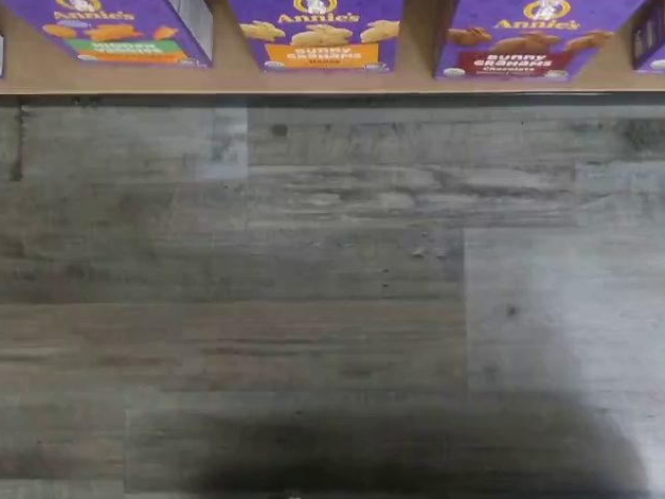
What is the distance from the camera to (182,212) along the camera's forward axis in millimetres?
740

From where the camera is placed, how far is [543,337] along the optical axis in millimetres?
714

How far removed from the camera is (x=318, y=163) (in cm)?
73.7

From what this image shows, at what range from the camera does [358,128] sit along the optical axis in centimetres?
73.8

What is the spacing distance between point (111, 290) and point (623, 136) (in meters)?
0.608

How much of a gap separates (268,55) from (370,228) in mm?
221

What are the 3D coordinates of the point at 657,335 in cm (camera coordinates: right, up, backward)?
(36.2, -9.6, -70.9)

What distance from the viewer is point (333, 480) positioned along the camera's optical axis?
714mm

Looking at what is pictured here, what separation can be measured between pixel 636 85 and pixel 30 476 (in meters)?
0.783

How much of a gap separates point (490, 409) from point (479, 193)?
24.4 cm

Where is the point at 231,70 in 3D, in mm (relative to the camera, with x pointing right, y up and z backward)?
(-106, 188, -678)

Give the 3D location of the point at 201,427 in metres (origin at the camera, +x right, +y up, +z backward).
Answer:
(-0.148, -0.201, -0.723)

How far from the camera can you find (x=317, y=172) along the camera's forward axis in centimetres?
73.6

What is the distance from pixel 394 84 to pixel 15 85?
40.0cm

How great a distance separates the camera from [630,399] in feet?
2.316

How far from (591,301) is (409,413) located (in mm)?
240

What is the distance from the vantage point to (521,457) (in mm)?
707

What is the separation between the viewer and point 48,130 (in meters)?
0.752
